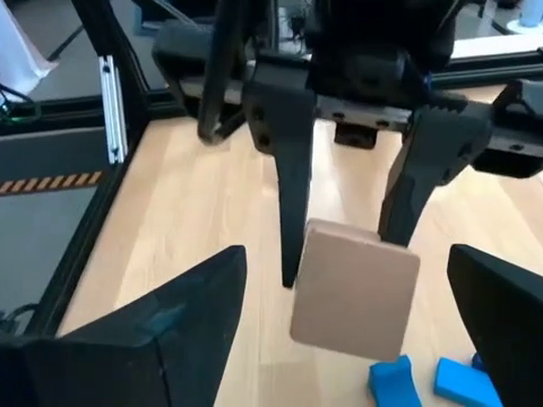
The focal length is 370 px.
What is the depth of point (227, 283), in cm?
8.8
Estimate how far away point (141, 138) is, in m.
0.56
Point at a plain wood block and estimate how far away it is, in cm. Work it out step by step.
Location: (359, 270)
Edges: (298, 279), (411, 303)
Apparent span = sqrt((411 - 298)**2 + (303 - 279)**2) = 116 px
Actual span ~ 3.0 cm
Distance = focal length * actual span / apparent span = 370 * 3.0 / 116 = 9.6 cm
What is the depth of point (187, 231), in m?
0.41
